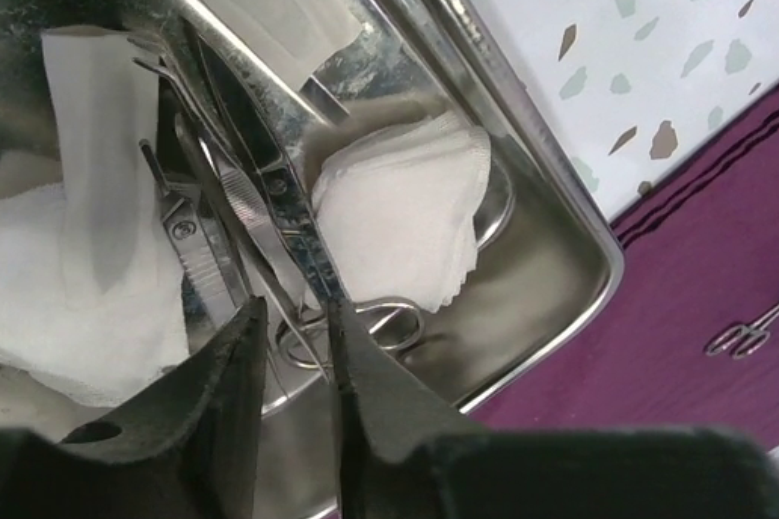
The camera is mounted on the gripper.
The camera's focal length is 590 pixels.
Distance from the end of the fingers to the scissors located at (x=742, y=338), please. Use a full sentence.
From the end effector fingertips to the scissors located at (x=742, y=338) it is 361 millimeters.
